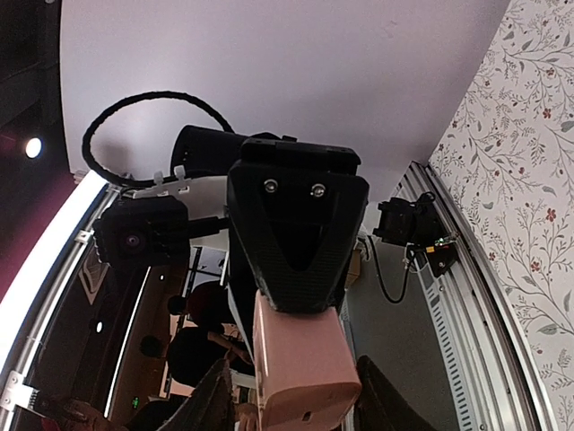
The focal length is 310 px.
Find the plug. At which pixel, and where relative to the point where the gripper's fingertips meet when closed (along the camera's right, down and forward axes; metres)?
[300,367], offset (0.002, -0.012, -0.019)

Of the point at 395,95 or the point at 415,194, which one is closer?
the point at 395,95

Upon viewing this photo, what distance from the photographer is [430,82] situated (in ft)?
1.969

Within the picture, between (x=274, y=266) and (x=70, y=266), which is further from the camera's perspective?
(x=70, y=266)

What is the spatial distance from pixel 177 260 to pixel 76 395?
4.296m

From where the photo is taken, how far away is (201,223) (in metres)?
0.171

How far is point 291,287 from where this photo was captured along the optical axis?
0.092m

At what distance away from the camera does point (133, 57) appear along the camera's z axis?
0.560 meters

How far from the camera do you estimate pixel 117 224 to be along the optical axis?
144 mm

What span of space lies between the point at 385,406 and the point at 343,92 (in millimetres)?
657

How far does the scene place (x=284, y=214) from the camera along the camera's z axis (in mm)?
141

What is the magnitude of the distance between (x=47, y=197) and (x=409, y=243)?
2923 mm

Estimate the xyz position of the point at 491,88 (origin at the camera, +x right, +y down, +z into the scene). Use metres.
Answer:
(0.401, -0.248, 0.481)

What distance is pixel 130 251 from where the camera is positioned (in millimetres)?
153

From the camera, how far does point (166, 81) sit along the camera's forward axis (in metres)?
0.606

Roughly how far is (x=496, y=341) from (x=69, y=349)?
13.748 feet

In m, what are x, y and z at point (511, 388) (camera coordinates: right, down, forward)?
(0.318, 0.249, 0.306)
